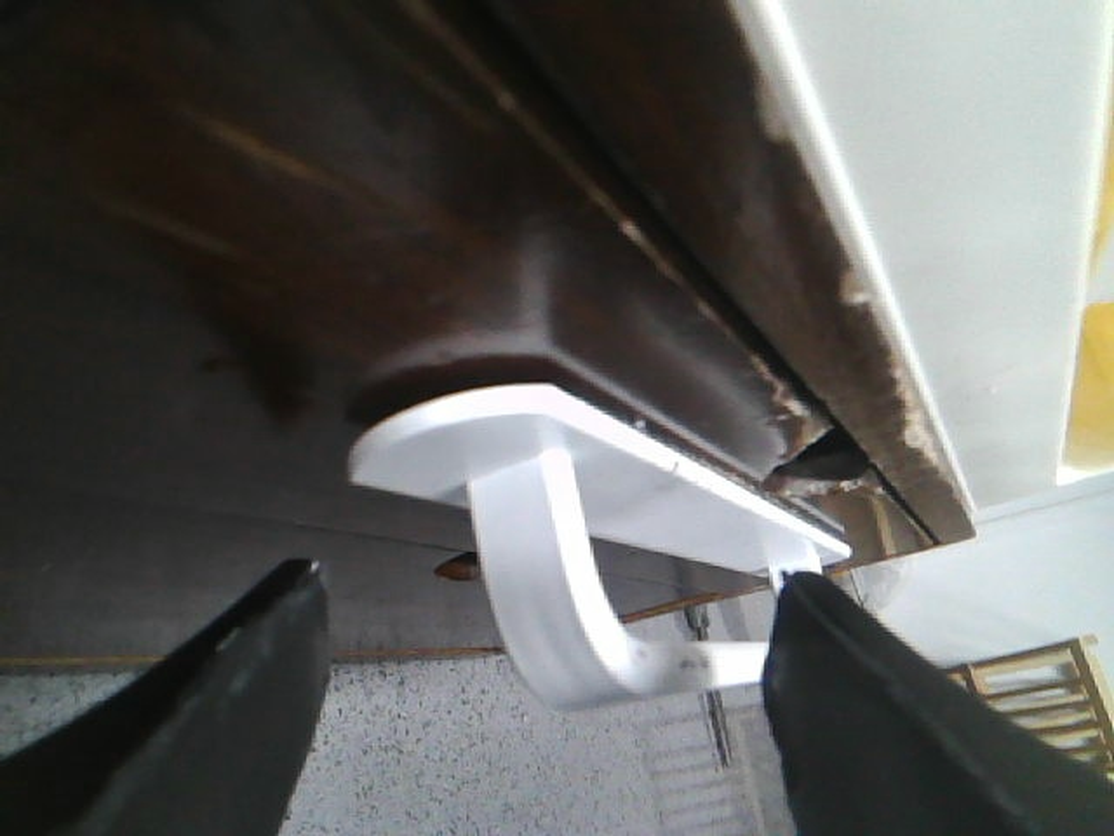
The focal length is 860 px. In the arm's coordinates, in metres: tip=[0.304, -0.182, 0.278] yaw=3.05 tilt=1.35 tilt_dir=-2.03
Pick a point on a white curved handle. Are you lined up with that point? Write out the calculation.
White curved handle: pixel (549, 594)
Spot straight below the gripper: (555, 627)
Error right in the image ≈ -0.009 m
Error up in the image ≈ -0.001 m
Image right, in the arm's axes = (cos(yaw), sin(yaw)) = (cos(3.05), sin(3.05)) = (-0.996, 0.091)
Image up, in the arm's axes = (-sin(yaw), cos(yaw)) = (-0.091, -0.996)
Move = error right × image right + error up × image up = -0.009 × (-0.996, 0.091) + (-0.001) × (-0.091, -0.996) = (0.009, 0.000) m
Goal = tip + move = (0.304, -0.182) + (0.009, 0.000) = (0.313, -0.182) m
Distance to move = √(0.009² + 0.000²) = 0.009 m
Lined up (within 0.02 m)? 0.009 < 0.02, so yes
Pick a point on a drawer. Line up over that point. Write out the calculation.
Drawer: pixel (350, 262)
Spot straight below the gripper: (555, 627)
Error right in the image ≈ -0.062 m
Error up in the image ≈ -0.001 m
Image right, in the arm's axes = (cos(yaw), sin(yaw)) = (cos(3.05), sin(3.05)) = (-0.996, 0.091)
Image up, in the arm's axes = (-sin(yaw), cos(yaw)) = (-0.091, -0.996)
Move = error right × image right + error up × image up = -0.062 × (-0.996, 0.091) + (-0.001) × (-0.091, -0.996) = (0.062, -0.005) m
Goal = tip + move = (0.304, -0.182) + (0.062, -0.005) = (0.366, -0.187) m
Distance to move = √(0.062² + (-0.005)²) = 0.062 m
Lined up to begin with (within 0.02 m)? 0.062 ≥ 0.02, so no
